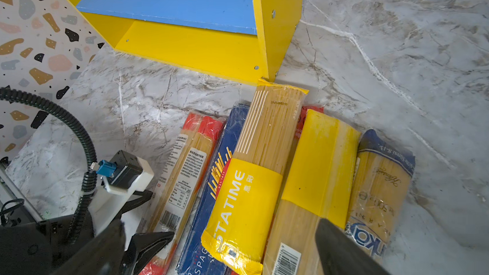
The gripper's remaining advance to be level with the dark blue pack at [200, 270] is 9.0 centimeters.
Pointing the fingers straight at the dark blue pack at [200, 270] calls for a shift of 2.6 centimeters left and 21.0 centimeters down.
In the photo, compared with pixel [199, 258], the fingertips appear higher.
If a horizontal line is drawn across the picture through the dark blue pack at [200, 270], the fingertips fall above it.
